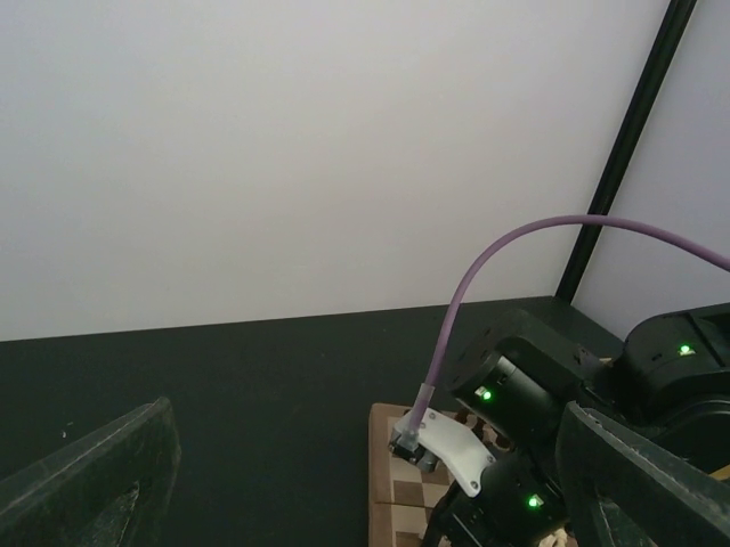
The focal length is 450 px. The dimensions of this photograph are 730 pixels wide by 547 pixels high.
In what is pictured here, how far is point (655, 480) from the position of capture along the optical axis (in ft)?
0.207

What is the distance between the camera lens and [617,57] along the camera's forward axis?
794mm

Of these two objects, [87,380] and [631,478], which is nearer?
[631,478]

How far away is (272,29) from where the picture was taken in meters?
0.570

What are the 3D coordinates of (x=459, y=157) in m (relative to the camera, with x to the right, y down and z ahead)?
(0.160, -0.206, 0.772)

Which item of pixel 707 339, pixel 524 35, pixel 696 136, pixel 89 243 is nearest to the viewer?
pixel 707 339

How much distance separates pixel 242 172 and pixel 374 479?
1.460 feet

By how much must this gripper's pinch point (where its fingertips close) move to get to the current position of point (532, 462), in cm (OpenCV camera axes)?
(10.5, 8.5, 18.7)

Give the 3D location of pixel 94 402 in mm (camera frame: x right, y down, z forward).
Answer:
(-324, 150, 527)

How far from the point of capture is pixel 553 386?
10.16 inches

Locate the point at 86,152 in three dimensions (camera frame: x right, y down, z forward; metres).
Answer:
(-0.353, -0.157, 0.558)

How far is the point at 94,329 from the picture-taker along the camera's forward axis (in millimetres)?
671

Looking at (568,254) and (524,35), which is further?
(568,254)

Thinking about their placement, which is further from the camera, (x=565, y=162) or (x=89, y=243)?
(x=565, y=162)

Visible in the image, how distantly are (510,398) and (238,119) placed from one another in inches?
20.43

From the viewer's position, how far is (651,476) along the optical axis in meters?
0.064

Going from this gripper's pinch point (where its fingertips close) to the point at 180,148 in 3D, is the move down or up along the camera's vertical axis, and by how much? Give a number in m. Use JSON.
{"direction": "up", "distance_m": 0.205}

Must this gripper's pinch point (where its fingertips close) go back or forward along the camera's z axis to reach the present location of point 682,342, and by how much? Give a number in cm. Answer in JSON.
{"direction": "forward", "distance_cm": 14.9}

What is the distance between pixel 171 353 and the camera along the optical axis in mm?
626

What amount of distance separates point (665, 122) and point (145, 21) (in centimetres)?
87.2

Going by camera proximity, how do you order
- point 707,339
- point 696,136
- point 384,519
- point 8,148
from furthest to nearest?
point 696,136, point 8,148, point 384,519, point 707,339

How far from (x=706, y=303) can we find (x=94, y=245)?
0.989 meters

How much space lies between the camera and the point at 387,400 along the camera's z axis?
60.7 cm

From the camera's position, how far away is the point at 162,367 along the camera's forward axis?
0.598m

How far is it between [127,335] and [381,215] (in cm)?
43.8

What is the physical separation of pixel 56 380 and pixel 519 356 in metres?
0.562

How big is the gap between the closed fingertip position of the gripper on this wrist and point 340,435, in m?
0.472
